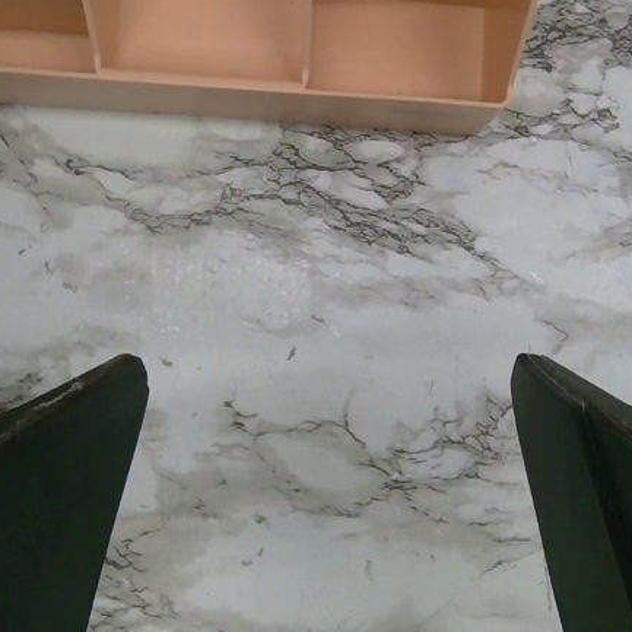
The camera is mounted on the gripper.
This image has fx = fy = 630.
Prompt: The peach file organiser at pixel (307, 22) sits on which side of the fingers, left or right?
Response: Left.

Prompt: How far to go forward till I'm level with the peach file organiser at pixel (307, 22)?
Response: 144 mm.

